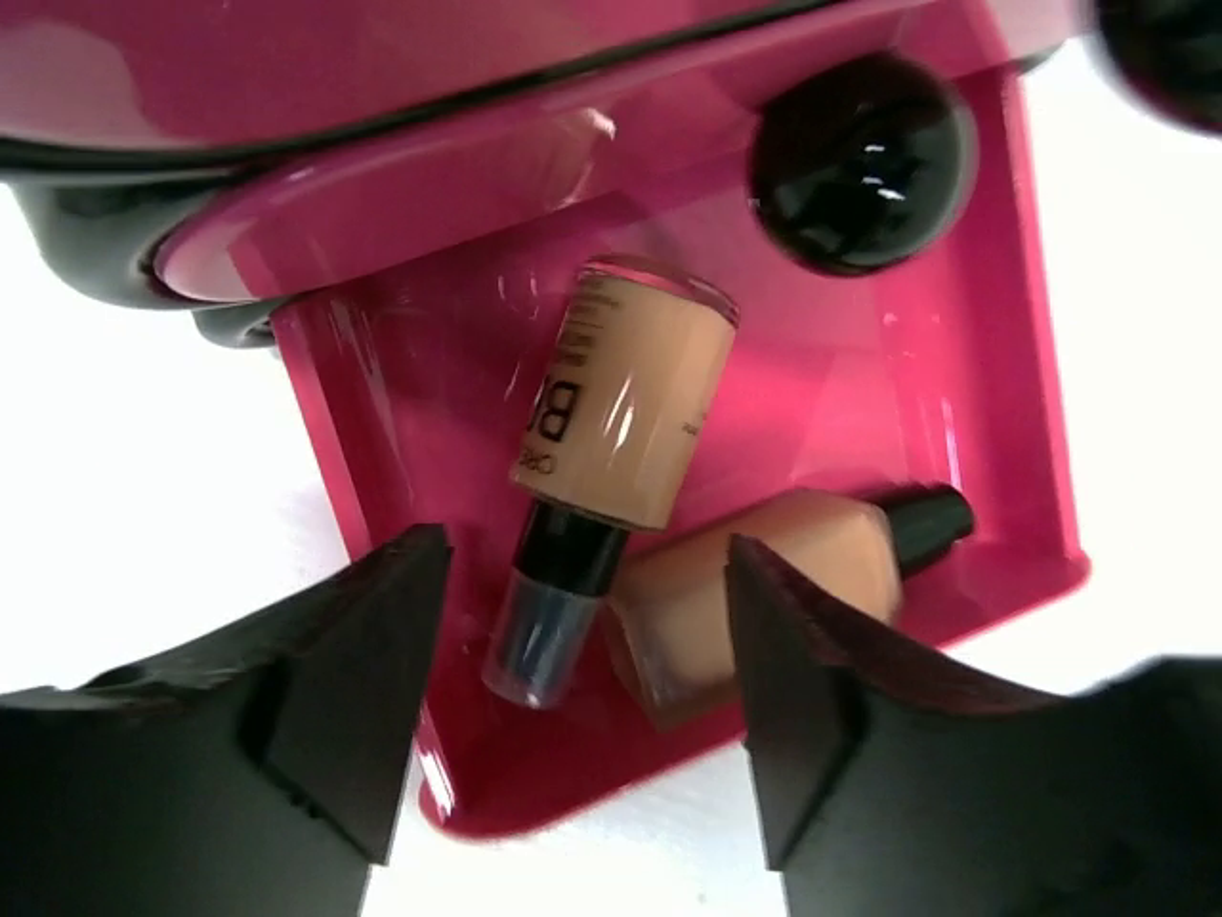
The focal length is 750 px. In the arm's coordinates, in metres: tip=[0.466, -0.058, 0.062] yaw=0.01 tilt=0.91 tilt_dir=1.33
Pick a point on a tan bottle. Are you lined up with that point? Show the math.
Tan bottle: at (646, 335)
Where the gripper would land if it went straight down: (574, 546)
Error right in the picture ≈ 0.012 m
Error up in the picture ≈ 0.042 m
Picture right, in the arm's axes = (cos(yaw), sin(yaw)) = (cos(0.01), sin(0.01)) = (1.000, 0.010)
Picture up, in the arm's axes = (-sin(yaw), cos(yaw)) = (-0.010, 1.000)
Move = error right × picture right + error up × picture up = 0.012 × (1.000, 0.010) + 0.042 × (-0.010, 1.000) = (0.012, 0.042) m
Goal = tip + move = (0.466, -0.058) + (0.012, 0.042) = (0.478, -0.016) m
Length of the move = √(0.012² + 0.042²) = 0.044 m
Lined up (within 0.02 m)? 0.044 ≥ 0.02, so no
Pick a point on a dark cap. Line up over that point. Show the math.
Dark cap: at (930, 516)
Where the gripper would land if it went straight down: (574, 546)
Error right in the picture ≈ 0.096 m
Error up in the picture ≈ 0.003 m
Picture right, in the arm's axes = (cos(yaw), sin(yaw)) = (cos(0.01), sin(0.01)) = (1.000, 0.010)
Picture up, in the arm's axes = (-sin(yaw), cos(yaw)) = (-0.010, 1.000)
Move = error right × picture right + error up × picture up = 0.096 × (1.000, 0.010) + 0.003 × (-0.010, 1.000) = (0.096, 0.004) m
Goal = tip + move = (0.466, -0.058) + (0.096, 0.004) = (0.562, -0.054) m
Length of the move = √(0.096² + 0.004²) = 0.096 m
Already lined up (within 0.02 m)? 0.096 ≥ 0.02, so no
